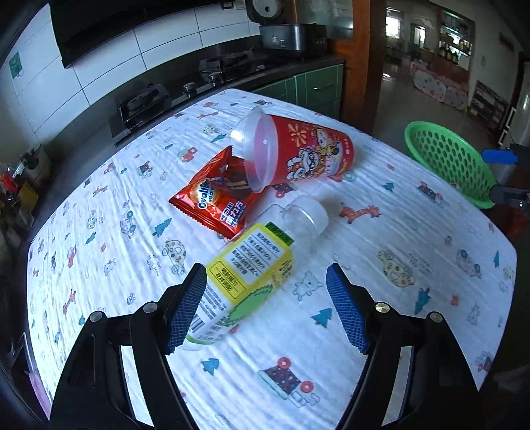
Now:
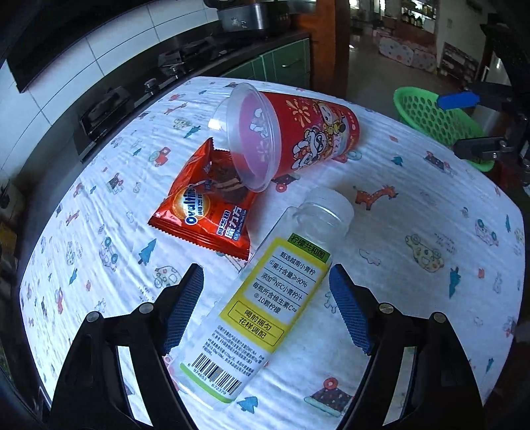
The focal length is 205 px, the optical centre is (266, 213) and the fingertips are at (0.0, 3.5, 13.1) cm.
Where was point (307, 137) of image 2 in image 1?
[301, 155]
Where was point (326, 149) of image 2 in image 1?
[318, 167]
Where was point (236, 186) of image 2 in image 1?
[243, 187]
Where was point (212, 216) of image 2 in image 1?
[218, 204]
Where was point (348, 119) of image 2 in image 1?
[343, 144]
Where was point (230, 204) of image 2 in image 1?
[234, 198]
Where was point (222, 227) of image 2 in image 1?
[224, 214]
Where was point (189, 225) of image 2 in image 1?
[200, 209]
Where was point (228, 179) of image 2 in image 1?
[238, 180]
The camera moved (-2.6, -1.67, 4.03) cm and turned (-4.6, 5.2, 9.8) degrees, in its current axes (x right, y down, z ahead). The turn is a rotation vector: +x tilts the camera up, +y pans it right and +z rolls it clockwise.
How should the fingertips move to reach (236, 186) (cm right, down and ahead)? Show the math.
Same point in image 1: (243, 187)
Lens distortion: small
Without the rotation = (243, 187) rotated by (4.6, -5.2, -9.8) degrees = (218, 176)
Disparity in x = 218 - 236 = -18 px
Pixels from centre = 218 - 266 = -48 px
Depth = (focal length · move right - pixels from centre · move ahead) / disparity = (205 · (-2.6) - (-48) · 4.03) / (-18) = (-533 - (-193.44)) / (-18) = -339.56 / (-18) = 18.9 cm
Right of the camera = (x - centre x) · depth / focal length = (236 - 266) · 18.9 / 205 = -2.8 cm
Down from the camera = (y - centre y) · depth / focal length = (186 - 213) · 18.9 / 205 = -2.5 cm
Offset = (right, down, depth) - fingertips = (-2.8, -2.5, 18.9) - (0.0, 3.5, 13.1) = (-2.8, -6.0, 5.8) cm
Between the fingers? no
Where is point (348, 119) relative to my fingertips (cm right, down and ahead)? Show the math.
Same point in image 1: (343, 144)
Lens distortion: too large to triangulate
Estimated depth ≈ 16.8 cm
Right of the camera ≈ 7.7 cm
Down from the camera ≈ -8.9 cm
Offset = (right, down, depth) - fingertips = (7.7, -8.9, 16.8) - (0.0, 3.5, 13.1) = (7.7, -12.4, 3.7) cm
Between the fingers? no
